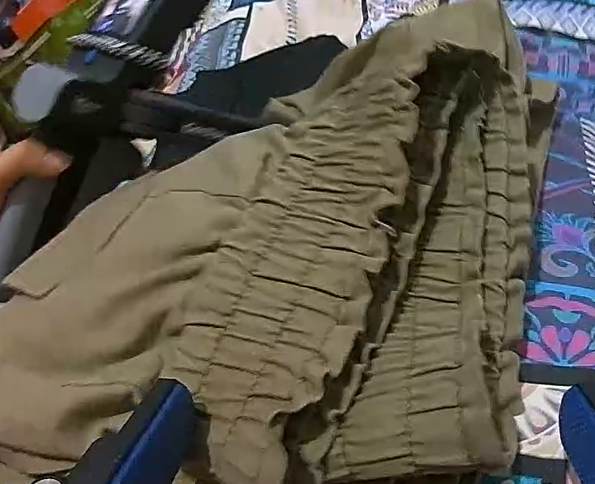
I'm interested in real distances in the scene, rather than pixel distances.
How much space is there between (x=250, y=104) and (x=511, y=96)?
378 millimetres

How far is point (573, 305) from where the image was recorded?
0.504 ft

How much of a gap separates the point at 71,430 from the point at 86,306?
3.7cm

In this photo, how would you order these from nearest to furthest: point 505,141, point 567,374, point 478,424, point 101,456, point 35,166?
point 101,456 < point 478,424 < point 567,374 < point 505,141 < point 35,166

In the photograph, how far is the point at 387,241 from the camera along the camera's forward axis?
13.9 cm

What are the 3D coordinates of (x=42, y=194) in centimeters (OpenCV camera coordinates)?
(-13.0, -2.4, 23.0)

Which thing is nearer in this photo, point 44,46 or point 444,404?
point 444,404

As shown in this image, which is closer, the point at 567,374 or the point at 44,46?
the point at 567,374

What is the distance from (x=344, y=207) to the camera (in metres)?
0.15

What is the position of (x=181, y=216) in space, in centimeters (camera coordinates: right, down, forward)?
(-3.6, -0.8, 15.5)

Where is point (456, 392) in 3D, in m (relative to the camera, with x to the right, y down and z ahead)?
(0.037, 0.036, 0.110)

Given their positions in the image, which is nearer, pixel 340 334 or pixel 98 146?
pixel 340 334

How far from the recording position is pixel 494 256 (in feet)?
0.47

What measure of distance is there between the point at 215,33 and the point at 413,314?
2.080 ft

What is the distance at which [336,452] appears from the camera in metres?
0.11

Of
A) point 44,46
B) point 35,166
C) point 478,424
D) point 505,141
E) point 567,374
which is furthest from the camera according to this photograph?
point 44,46

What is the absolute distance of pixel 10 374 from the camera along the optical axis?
0.14 m

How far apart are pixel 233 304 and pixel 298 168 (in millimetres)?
51

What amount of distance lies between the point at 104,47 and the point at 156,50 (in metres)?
0.03

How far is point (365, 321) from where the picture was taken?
0.415 feet

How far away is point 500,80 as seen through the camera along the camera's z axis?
189 millimetres

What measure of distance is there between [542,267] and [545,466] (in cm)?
8.1

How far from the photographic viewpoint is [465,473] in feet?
0.34
